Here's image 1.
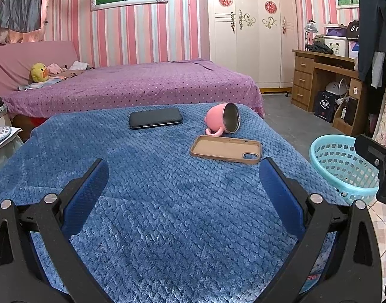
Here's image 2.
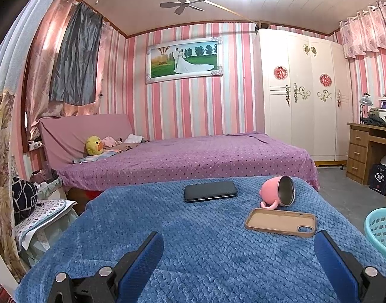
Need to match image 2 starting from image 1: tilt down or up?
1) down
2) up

2

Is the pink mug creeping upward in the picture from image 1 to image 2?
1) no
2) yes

1

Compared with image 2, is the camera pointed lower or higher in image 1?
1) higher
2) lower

2

